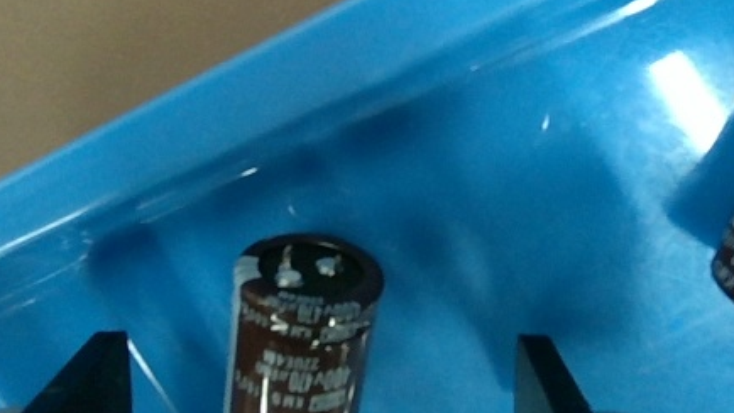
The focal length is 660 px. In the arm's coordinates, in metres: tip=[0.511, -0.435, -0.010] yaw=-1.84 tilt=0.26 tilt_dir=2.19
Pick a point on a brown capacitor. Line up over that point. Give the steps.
Brown capacitor: at (303, 363)
Where the gripper would land: (322, 370)
Offset right in the picture ≈ 0.006 m (as if seen from straight overhead; perspective puts the point's pixel left of the landing spot)
Offset up in the picture ≈ 0.029 m
Picture right, in the arm's axes = (cos(yaw), sin(yaw)) = (cos(-1.84), sin(-1.84)) = (-0.266, -0.964)
Picture up, in the arm's axes = (-sin(yaw), cos(yaw)) = (0.964, -0.266)
Move = offset right × picture right + offset up × picture up = 0.006 × (-0.266, -0.964) + 0.029 × (0.964, -0.266) = (0.026, -0.013) m
New position = tip + move = (0.511, -0.435) + (0.026, -0.013) = (0.537, -0.448) m
Length of the move = √(0.026² + (-0.013)²) = 0.029 m
Lined up before moving (within 0.02 m)? 0.029 ≥ 0.02, so no
